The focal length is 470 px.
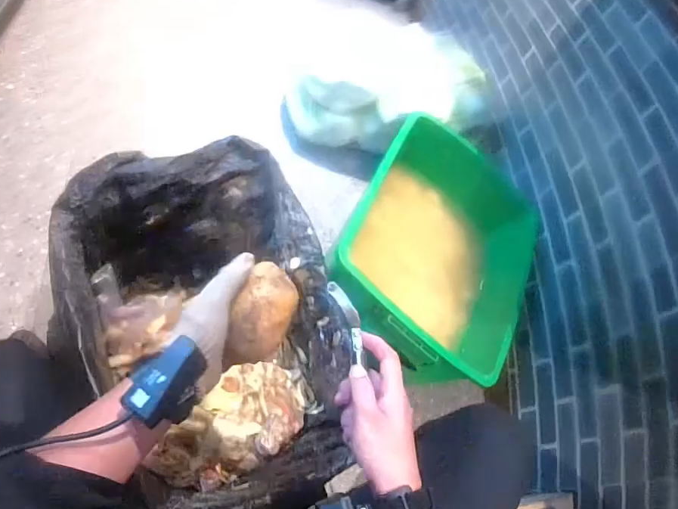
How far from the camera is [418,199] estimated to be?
110.1 centimetres

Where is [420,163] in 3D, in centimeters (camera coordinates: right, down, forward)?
(19.8, -21.5, 108.1)

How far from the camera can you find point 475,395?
1.046 m

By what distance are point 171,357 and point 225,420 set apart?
1.410 ft

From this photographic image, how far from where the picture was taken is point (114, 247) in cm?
66.2

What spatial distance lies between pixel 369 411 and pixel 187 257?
54.9cm

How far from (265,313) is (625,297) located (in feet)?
2.523

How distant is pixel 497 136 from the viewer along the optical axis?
120.4 cm

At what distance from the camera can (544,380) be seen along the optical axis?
38.15 inches

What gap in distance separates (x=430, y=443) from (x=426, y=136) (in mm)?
724

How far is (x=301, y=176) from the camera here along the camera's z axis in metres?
1.197

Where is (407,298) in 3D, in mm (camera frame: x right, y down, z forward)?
(147, 91, 979)

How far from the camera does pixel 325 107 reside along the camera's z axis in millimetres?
1045

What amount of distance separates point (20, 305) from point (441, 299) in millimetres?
870

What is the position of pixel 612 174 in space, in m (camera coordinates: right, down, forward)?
(0.601, -0.183, 0.873)

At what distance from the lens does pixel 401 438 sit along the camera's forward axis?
368 mm

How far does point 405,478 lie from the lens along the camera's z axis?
0.350m
